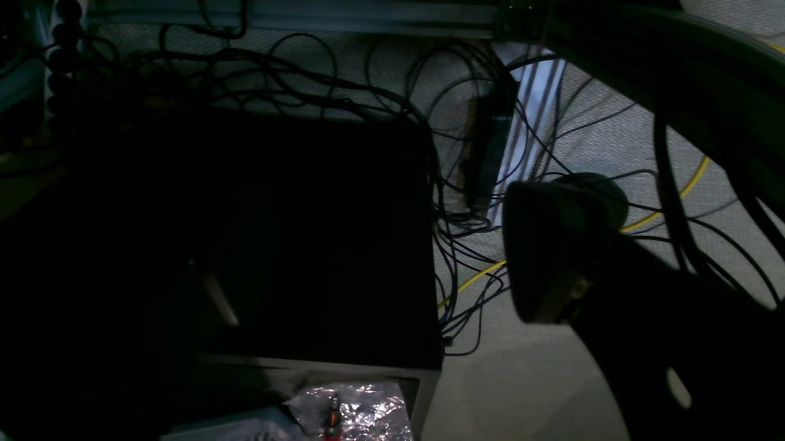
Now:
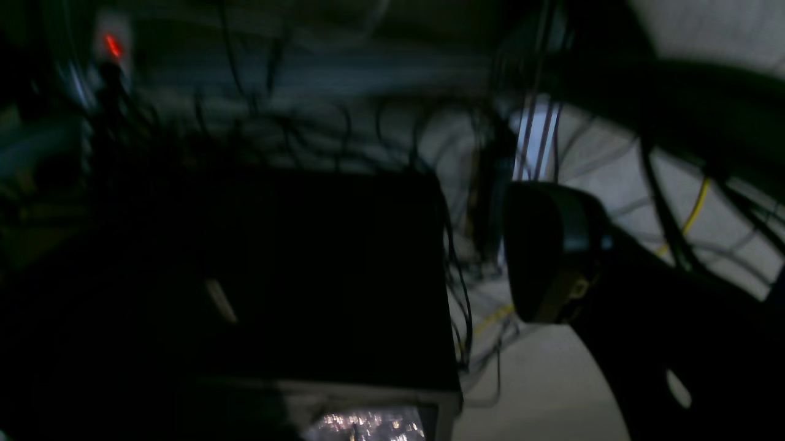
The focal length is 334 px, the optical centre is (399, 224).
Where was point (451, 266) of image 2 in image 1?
[439, 219]
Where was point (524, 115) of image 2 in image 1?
[528, 63]
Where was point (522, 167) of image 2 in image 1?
[521, 118]
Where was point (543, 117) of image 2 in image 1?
[549, 66]
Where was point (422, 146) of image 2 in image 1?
[415, 91]
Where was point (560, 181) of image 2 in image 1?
[559, 133]
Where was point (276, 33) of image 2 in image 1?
out of view
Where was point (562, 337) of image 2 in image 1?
hidden
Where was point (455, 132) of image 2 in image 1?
[452, 77]
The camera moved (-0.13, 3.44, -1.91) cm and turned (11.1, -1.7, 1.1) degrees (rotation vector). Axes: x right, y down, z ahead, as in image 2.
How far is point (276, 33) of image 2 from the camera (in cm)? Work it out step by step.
Match in image 1: out of view, so can't triangulate
Depth ≈ 54.0 cm
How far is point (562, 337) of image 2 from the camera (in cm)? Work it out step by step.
Match in image 1: hidden, so can't triangulate
Depth ≈ 88.6 cm
